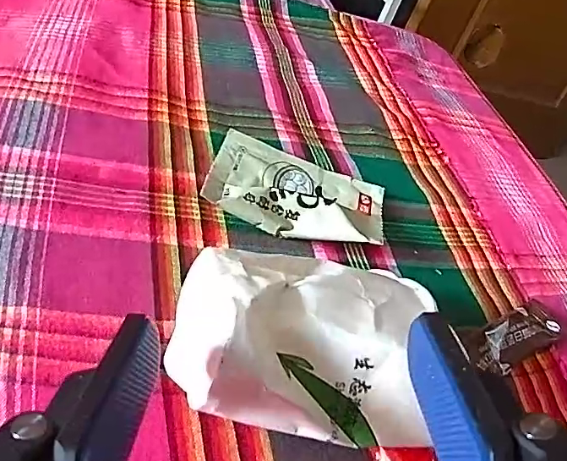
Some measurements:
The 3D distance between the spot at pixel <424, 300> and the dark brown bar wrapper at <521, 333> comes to 67 mm.
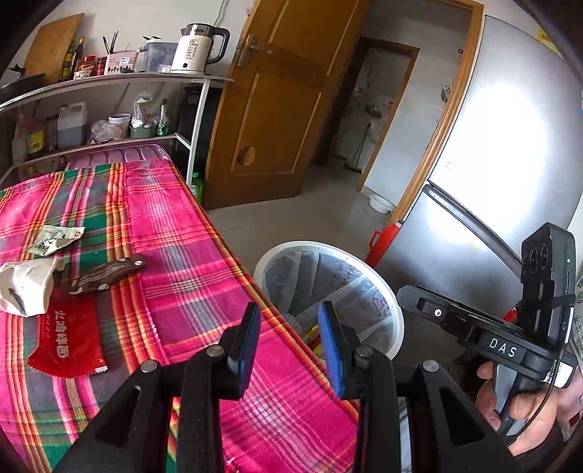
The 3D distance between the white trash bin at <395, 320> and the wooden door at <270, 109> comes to 1168 mm.
